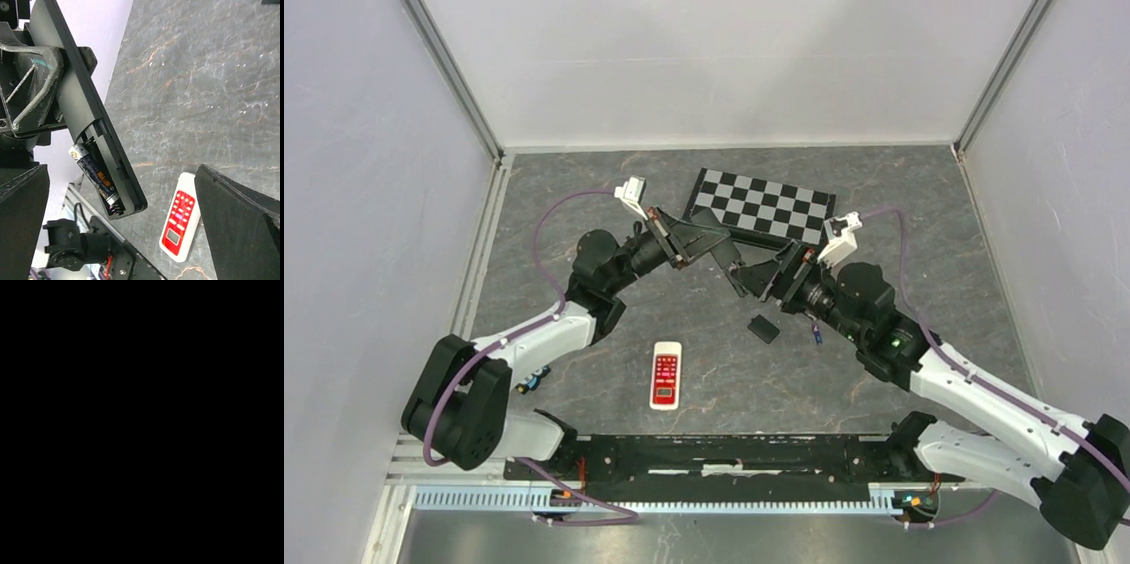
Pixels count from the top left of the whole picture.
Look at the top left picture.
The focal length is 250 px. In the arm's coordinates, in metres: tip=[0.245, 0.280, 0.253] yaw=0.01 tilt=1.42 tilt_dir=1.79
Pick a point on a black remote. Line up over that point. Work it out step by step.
Black remote: at (73, 87)
Where the gripper would land: (122, 169)
Error right in the image ≈ -0.002 m
Error up in the image ≈ 0.045 m
Image right, in the arm's axes = (cos(yaw), sin(yaw)) = (cos(0.01), sin(0.01)) = (1.000, 0.010)
Image up, in the arm's axes = (-sin(yaw), cos(yaw)) = (-0.010, 1.000)
Move = error right × image right + error up × image up = -0.002 × (1.000, 0.010) + 0.045 × (-0.010, 1.000) = (-0.002, 0.045) m
Target = tip + move = (0.245, 0.280) + (-0.002, 0.045) = (0.243, 0.325) m
Distance to move = √((-0.002)² + 0.045²) = 0.045 m
Already lined up (within 0.02 m)? 0.045 ≥ 0.02, so no
